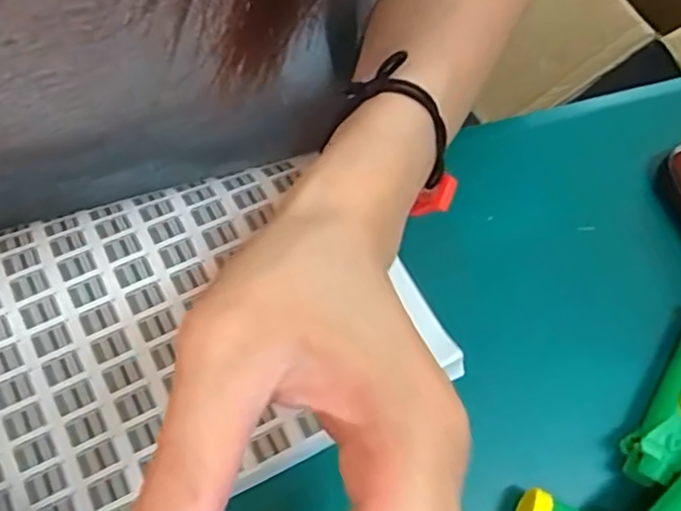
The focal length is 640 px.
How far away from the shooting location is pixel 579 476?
269 mm

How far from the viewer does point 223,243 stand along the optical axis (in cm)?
27.9

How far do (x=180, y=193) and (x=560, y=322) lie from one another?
19.3 cm

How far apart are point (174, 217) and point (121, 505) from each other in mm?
121

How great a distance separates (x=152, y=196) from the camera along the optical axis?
0.294m

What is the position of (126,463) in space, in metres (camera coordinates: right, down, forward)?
(-0.081, 0.079, 0.238)

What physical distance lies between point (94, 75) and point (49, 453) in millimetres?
143

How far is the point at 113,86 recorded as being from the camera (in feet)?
0.800

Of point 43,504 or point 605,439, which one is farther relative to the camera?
point 605,439

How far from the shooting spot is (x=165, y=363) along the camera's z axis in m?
0.257

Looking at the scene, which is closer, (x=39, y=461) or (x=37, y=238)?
(x=39, y=461)

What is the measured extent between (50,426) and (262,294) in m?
0.142

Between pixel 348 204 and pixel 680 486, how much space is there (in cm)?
16.1

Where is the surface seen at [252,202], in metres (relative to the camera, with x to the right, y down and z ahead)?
(-0.040, -0.024, 0.290)

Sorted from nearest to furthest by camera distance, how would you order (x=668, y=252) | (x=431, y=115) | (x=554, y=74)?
1. (x=431, y=115)
2. (x=668, y=252)
3. (x=554, y=74)

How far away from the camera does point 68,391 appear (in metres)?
0.248

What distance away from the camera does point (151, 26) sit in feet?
0.731

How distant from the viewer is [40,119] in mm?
248

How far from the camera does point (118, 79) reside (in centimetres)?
24.1

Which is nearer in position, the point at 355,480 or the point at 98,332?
the point at 355,480

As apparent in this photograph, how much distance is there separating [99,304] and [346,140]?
0.423 ft

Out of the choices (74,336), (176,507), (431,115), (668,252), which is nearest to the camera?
(176,507)

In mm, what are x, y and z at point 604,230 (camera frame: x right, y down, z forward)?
(131, -12, 323)
